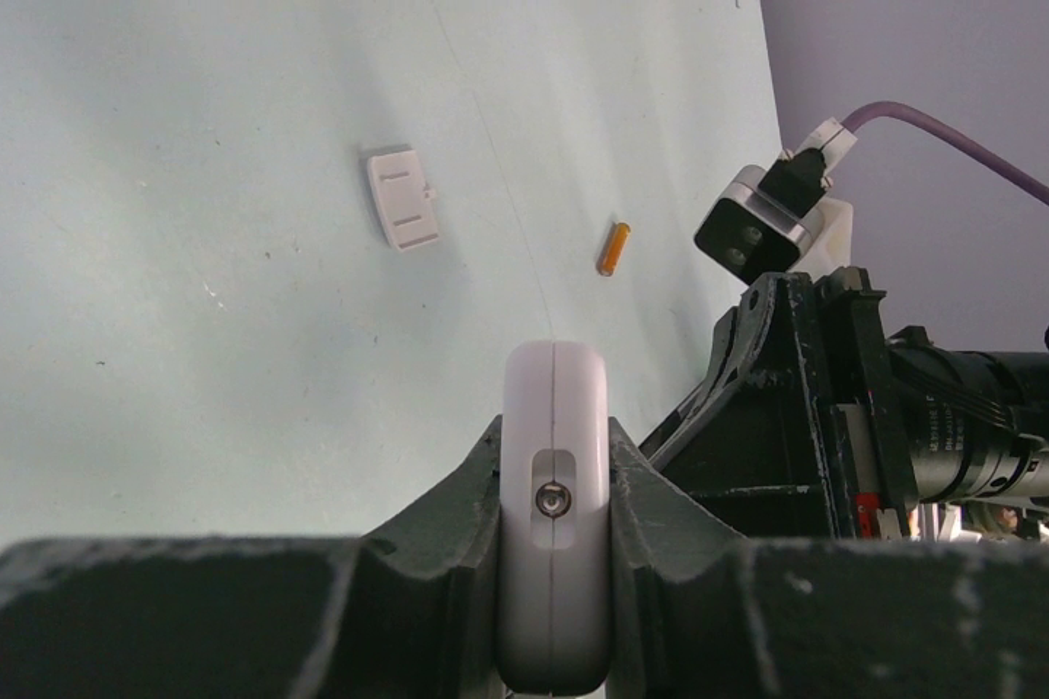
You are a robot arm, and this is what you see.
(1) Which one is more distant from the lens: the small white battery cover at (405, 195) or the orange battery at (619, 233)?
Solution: The orange battery is deeper.
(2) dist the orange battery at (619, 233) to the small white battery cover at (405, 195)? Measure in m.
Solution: About 0.183 m, straight-line.
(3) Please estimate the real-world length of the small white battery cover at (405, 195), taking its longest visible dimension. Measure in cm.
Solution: It measures roughly 4.9 cm.
